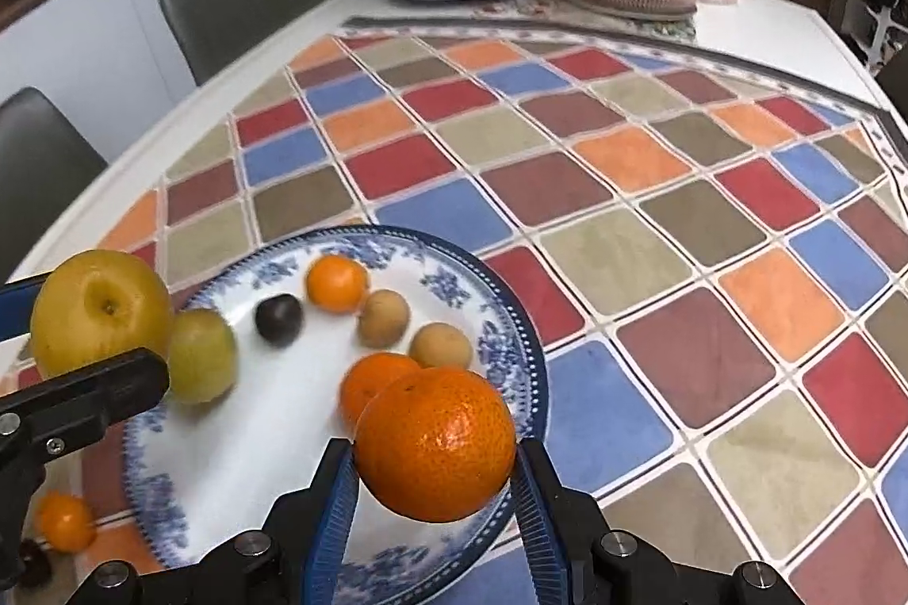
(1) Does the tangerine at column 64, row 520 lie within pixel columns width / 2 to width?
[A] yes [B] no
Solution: B
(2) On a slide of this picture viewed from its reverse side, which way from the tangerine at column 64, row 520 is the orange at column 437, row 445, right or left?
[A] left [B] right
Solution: A
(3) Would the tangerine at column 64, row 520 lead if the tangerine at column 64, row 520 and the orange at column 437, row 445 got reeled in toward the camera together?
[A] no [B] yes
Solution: A
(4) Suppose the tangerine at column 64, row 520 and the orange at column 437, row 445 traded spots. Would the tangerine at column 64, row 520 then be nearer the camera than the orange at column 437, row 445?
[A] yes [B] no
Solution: A
